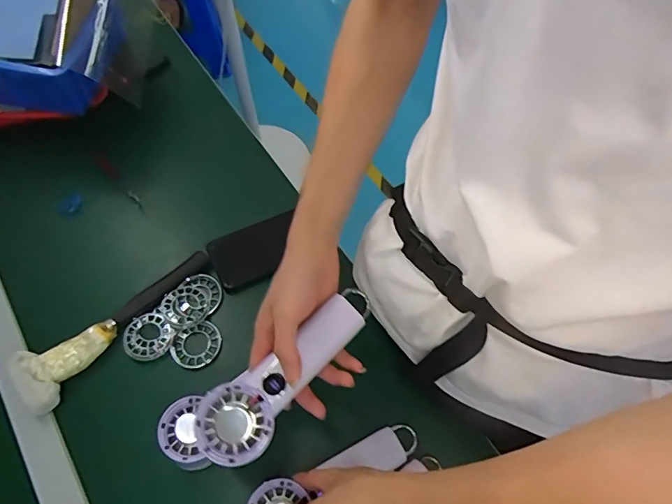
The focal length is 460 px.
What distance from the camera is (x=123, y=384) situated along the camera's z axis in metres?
0.547

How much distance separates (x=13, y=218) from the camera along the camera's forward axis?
0.680m

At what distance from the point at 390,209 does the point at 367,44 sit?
5.68 inches

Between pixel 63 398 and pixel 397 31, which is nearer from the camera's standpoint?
pixel 397 31

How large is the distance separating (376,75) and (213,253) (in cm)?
32.4

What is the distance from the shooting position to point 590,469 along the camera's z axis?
26.3cm

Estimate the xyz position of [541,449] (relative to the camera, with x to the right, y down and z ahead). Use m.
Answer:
(0.136, 0.131, 0.304)

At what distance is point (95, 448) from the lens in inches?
20.84

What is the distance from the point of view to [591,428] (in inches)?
11.19

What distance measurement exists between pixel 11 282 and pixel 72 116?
0.860 feet

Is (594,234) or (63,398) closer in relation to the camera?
(594,234)

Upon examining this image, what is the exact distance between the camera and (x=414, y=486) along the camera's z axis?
1.137ft

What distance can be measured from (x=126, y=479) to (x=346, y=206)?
41.4cm

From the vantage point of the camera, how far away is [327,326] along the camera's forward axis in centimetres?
42.4

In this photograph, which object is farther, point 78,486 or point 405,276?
point 78,486

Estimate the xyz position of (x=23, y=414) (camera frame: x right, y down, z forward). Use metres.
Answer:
(-0.337, 0.175, 0.493)

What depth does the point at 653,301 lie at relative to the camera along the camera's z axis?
0.258 meters

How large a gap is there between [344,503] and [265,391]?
0.113 meters

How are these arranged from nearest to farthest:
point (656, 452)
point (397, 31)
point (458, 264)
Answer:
point (656, 452) < point (458, 264) < point (397, 31)

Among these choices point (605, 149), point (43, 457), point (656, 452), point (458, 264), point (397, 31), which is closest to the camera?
point (605, 149)

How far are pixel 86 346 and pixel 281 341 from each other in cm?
27.5

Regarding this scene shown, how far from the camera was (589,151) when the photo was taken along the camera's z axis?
0.226 m

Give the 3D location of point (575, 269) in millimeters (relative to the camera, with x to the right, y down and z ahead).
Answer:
(140, 10, 267)
